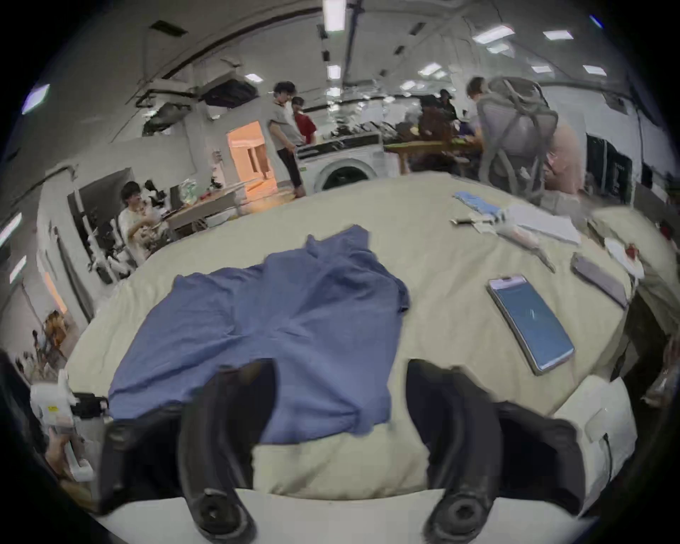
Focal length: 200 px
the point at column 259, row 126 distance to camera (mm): 4648
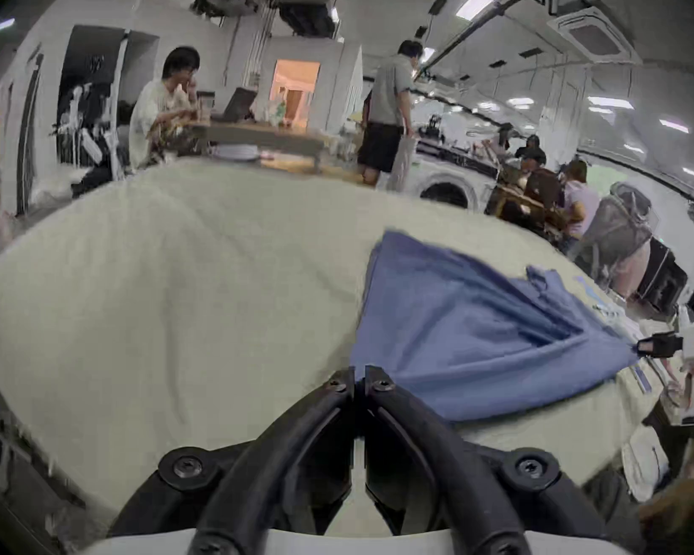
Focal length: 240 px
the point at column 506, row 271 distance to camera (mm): 547
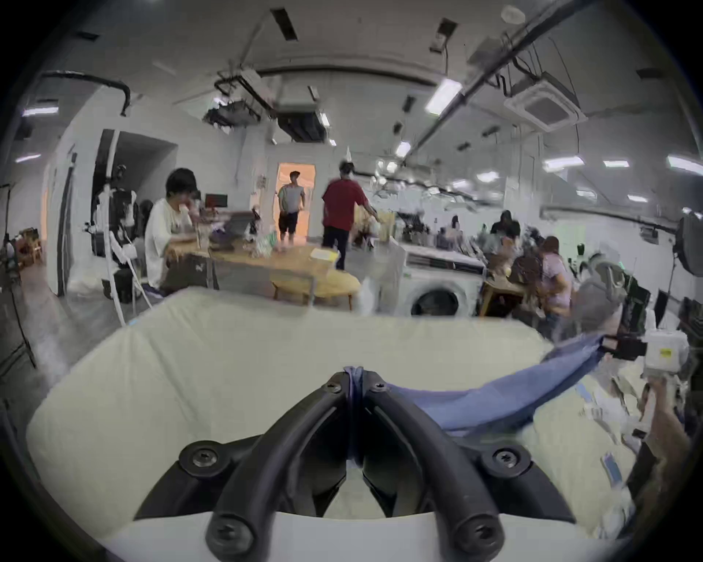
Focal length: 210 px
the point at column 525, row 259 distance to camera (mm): 1207
